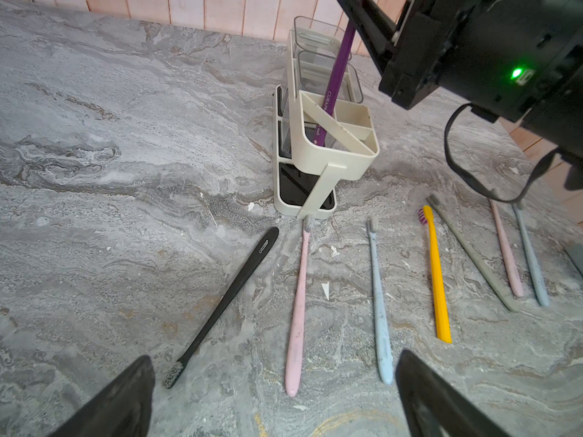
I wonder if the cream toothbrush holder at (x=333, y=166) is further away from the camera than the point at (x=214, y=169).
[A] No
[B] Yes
[A]
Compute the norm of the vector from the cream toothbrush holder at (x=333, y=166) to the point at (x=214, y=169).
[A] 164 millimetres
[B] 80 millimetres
[A]
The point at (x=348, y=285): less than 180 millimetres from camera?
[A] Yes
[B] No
[B]
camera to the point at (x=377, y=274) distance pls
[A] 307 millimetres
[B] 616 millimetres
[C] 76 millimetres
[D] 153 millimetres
[A]
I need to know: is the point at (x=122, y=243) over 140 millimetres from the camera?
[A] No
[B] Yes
[B]
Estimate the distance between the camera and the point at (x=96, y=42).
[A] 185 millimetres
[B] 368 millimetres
[B]
